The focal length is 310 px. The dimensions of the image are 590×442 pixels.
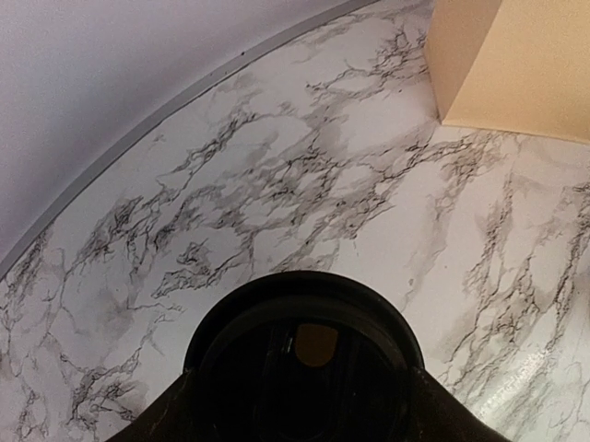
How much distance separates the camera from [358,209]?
0.860 feet

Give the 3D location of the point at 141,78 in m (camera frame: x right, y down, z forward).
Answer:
(-0.172, -0.160, 0.280)

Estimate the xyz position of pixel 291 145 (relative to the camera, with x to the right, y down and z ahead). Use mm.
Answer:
(-8, -76, 283)

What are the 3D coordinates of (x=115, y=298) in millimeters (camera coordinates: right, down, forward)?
(-181, 70, 263)

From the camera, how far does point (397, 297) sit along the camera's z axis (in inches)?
9.48

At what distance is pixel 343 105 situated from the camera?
0.290 metres

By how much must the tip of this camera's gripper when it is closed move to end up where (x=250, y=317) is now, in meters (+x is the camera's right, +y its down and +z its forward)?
(-0.017, -0.025, 0.002)

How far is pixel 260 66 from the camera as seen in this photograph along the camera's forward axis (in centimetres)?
31.3

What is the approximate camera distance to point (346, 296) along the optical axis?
3.84 inches

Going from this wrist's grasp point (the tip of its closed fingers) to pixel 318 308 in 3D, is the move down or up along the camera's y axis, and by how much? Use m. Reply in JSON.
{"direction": "up", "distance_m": 0.029}

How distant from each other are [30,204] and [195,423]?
380mm

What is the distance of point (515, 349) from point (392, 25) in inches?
14.87

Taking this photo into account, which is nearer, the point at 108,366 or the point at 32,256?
the point at 108,366

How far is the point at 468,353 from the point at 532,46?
0.803 ft

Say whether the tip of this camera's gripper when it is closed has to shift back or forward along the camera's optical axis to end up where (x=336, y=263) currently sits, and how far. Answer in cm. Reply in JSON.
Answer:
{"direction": "forward", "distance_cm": 16.0}

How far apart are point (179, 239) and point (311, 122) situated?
6.53 inches

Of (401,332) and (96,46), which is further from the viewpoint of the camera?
(96,46)

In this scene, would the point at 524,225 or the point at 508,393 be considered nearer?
the point at 508,393

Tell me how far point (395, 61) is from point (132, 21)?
0.275m

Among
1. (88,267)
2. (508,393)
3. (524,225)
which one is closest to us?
(508,393)

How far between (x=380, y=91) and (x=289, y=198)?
0.147m

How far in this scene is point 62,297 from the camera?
0.884ft

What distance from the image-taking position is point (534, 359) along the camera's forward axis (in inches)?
8.30

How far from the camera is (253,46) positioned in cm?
33.1

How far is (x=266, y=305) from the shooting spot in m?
0.097

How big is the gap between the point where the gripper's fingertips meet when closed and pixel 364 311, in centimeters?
3.3

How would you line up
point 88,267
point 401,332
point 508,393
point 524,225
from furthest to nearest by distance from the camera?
point 88,267
point 524,225
point 508,393
point 401,332
